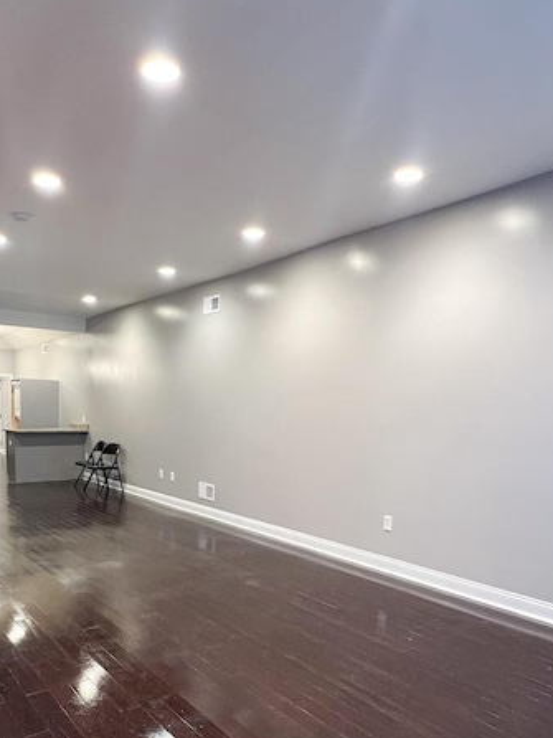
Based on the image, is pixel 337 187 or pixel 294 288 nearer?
pixel 337 187

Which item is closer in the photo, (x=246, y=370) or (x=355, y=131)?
(x=355, y=131)

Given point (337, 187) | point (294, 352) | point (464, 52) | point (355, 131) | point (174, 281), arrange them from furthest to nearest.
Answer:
point (174, 281)
point (294, 352)
point (337, 187)
point (355, 131)
point (464, 52)

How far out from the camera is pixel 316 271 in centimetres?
534

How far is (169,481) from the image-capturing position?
7028mm

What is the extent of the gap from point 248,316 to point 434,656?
400 cm

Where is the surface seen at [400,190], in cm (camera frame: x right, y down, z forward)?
(81, -112, 406)

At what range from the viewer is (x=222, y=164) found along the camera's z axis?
144 inches

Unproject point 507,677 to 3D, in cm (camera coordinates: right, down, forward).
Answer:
(119, 160, 263)

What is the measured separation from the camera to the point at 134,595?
3.54m

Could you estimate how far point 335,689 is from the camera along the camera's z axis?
7.88 feet

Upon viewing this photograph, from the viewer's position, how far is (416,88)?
9.34 feet

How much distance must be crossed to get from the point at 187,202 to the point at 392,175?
1.44 metres

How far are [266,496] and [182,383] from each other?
2051 millimetres

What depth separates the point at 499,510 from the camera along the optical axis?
3.74m

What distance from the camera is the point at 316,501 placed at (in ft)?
16.6

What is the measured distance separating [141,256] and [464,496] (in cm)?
378

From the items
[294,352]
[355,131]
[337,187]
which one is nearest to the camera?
[355,131]

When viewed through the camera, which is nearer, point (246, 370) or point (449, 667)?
point (449, 667)

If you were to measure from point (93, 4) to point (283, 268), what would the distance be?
3.51 metres

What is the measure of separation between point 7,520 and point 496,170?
5.54 m

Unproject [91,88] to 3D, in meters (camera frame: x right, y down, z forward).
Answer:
(-0.88, -1.26, 2.80)

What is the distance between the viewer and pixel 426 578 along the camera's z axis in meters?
4.09
